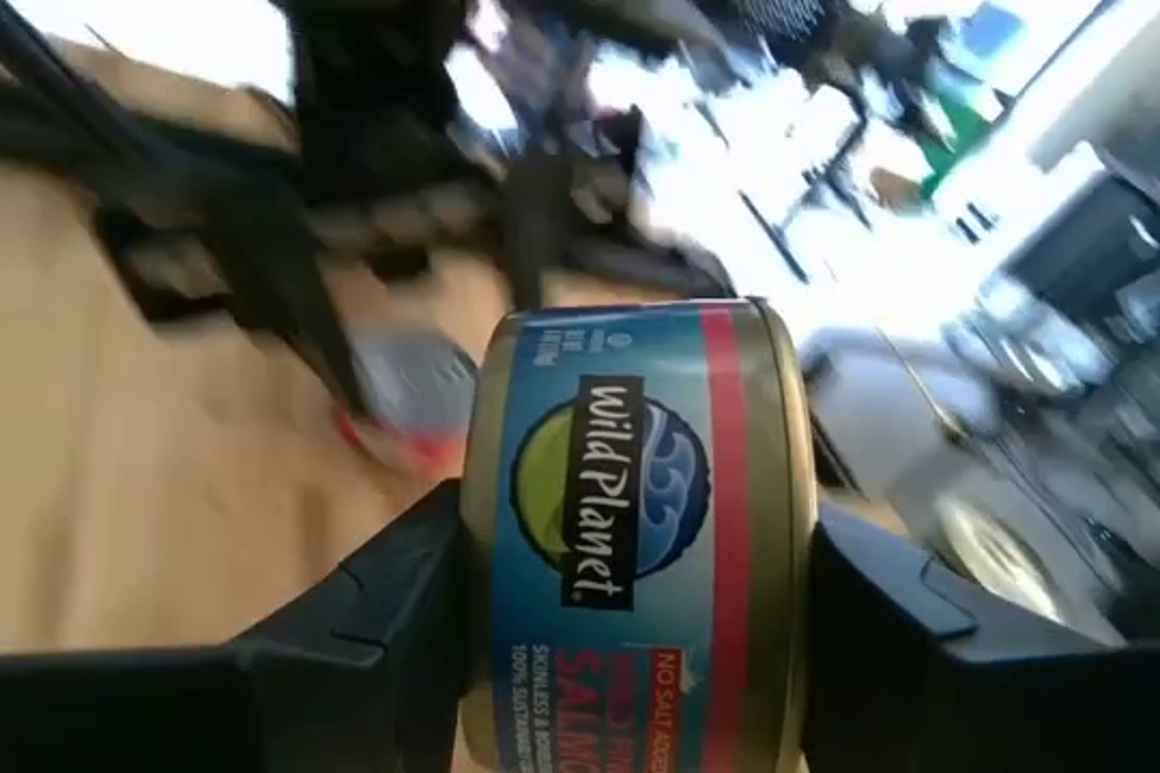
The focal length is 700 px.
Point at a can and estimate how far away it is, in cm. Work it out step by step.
Pixel: (641, 475)
Opposite edges: (471, 536), (808, 536)
Apparent size = 808 - 471 = 337 px
Real size ≈ 4.1 cm
Depth = focal length × real size / apparent size = 700 × 4.1 / 337 = 8.5 cm
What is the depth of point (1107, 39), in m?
3.223
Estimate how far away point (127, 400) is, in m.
0.340
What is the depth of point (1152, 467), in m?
2.659
